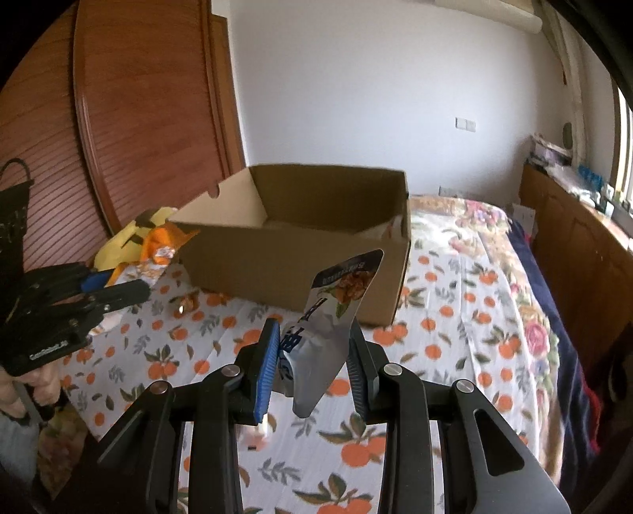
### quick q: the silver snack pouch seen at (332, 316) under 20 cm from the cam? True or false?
true

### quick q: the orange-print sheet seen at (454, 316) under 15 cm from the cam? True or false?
false

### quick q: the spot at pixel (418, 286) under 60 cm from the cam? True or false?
true

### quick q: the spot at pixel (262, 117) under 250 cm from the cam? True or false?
true

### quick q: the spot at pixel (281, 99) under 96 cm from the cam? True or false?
false

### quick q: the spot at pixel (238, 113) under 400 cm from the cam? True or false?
true

